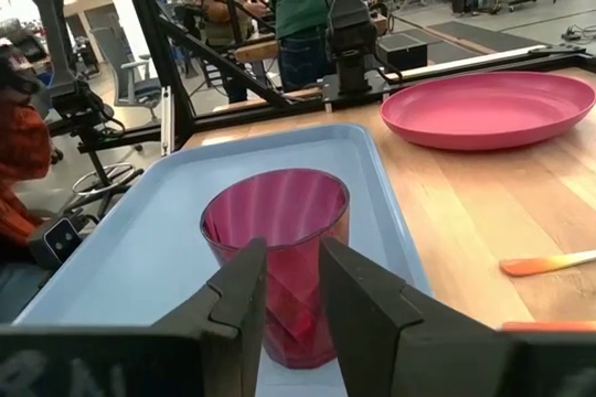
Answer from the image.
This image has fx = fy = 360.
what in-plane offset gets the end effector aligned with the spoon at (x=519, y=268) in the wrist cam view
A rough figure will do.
Right 189 mm and down 92 mm

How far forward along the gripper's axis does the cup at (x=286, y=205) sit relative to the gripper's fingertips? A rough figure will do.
Around 132 mm

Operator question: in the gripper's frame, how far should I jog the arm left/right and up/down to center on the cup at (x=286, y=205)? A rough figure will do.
Right 8 mm and down 36 mm

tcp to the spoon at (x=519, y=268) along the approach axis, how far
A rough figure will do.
Around 143 mm

